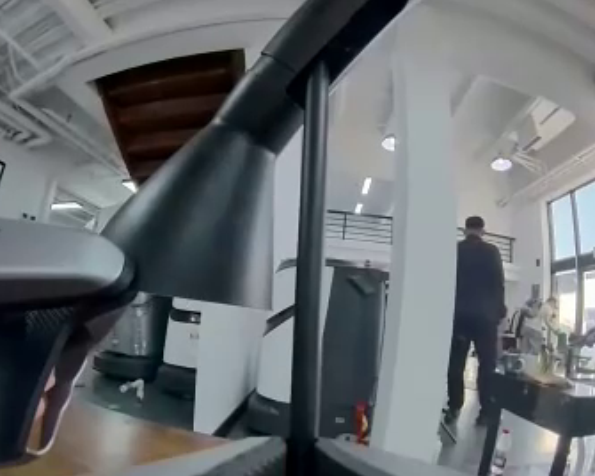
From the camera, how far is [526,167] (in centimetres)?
594.9

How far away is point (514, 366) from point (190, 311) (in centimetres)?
200.4

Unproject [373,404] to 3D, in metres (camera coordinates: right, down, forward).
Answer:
(0.409, 0.852, 1.187)

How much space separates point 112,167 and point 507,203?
8381 mm

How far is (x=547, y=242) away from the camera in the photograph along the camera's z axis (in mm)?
5569

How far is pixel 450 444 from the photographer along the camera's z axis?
4.200 feet

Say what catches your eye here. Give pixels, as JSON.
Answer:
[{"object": "stem", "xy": [311, 245]}]

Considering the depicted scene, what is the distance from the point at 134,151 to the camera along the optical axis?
237.7 centimetres

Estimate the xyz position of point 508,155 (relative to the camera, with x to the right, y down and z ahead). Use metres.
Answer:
(5.150, -2.321, 5.784)

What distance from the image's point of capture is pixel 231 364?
142.0 cm

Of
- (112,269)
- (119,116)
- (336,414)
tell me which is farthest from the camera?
(119,116)

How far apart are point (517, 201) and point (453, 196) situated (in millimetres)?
7439

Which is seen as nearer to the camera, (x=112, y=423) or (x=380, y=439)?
(x=112, y=423)

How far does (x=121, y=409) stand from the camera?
133.7 cm

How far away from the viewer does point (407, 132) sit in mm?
1101

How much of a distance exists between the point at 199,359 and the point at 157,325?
1.294 meters

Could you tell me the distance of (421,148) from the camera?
1.073 m

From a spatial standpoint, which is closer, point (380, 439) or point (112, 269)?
point (112, 269)
